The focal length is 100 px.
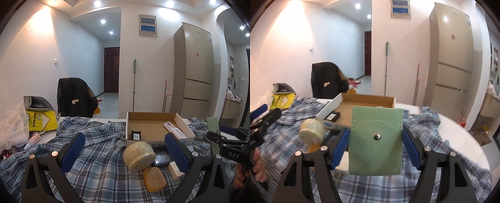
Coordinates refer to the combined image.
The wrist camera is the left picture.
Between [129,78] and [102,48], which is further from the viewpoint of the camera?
[102,48]

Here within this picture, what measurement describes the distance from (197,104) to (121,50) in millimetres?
1469

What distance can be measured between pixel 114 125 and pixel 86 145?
0.153 metres

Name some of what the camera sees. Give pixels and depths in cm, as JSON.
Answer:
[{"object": "checked cloth", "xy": [97, 156], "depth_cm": 23.9}, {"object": "cardboard box", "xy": [183, 124], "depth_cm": 34.4}]

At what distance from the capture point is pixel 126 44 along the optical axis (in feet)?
4.604

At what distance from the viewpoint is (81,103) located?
1.277 m

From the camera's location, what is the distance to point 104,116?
215.2 cm

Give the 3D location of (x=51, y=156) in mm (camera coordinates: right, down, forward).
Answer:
(-61, 42, 53)

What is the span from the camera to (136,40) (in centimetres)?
136.1

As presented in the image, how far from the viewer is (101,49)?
3.599m

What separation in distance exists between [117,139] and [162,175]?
0.191 m

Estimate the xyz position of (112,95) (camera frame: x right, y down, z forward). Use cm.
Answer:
(-52.8, -40.5, 402.3)

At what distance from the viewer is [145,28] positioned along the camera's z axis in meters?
1.249

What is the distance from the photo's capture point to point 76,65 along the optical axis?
2143mm

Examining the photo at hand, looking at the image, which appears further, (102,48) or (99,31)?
(102,48)

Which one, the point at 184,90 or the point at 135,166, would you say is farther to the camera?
the point at 184,90

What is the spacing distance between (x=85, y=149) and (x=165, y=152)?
247 millimetres

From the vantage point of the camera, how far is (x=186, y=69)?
0.962 m
